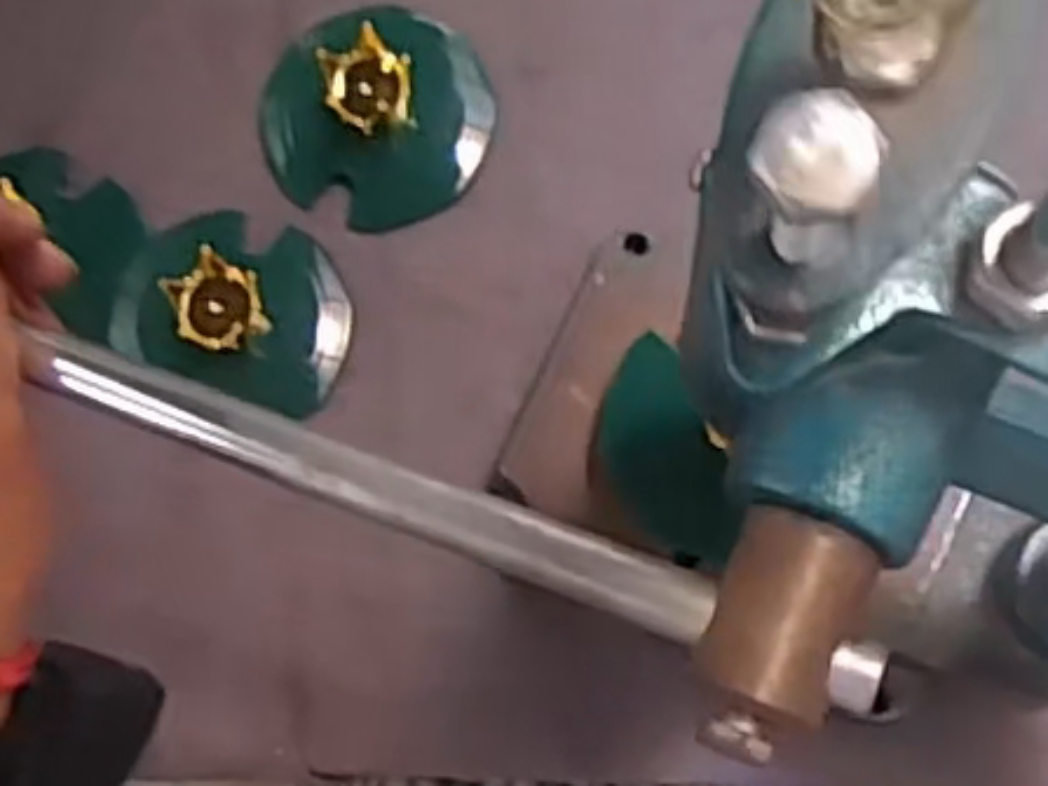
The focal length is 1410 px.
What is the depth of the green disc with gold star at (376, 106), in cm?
45.6
